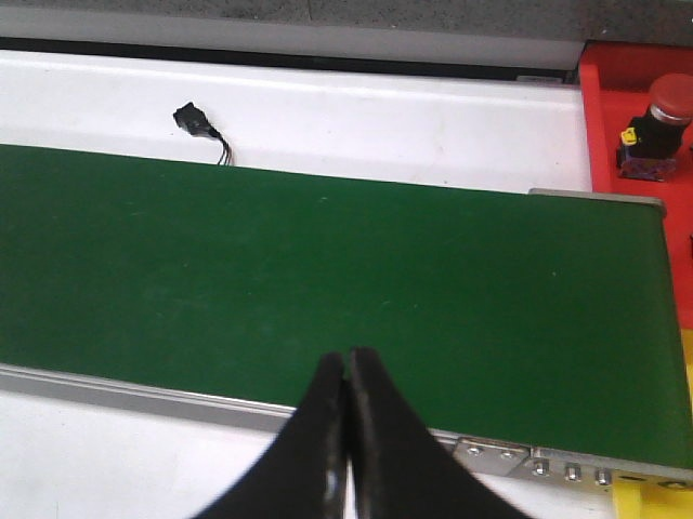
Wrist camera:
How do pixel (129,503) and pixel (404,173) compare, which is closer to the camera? In the depth comparison of pixel (129,503) and pixel (404,173), the closer one is pixel (129,503).
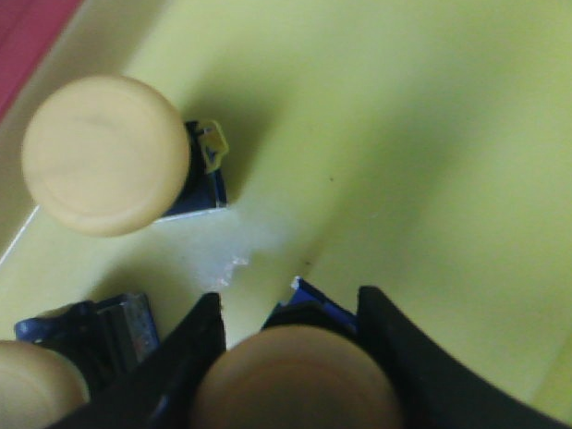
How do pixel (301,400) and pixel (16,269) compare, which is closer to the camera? In the depth comparison of pixel (301,400) and pixel (16,269), the closer one is pixel (301,400).
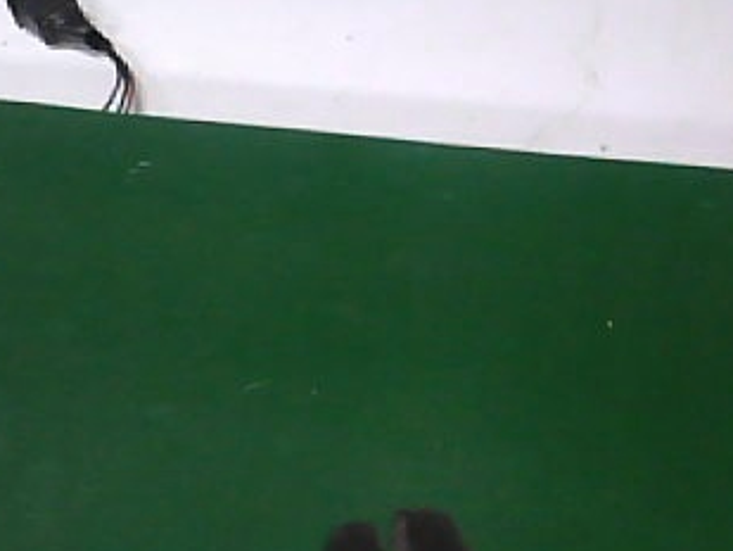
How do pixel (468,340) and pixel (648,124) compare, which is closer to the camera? In the depth comparison of pixel (468,340) and pixel (648,124), the closer one is pixel (468,340).
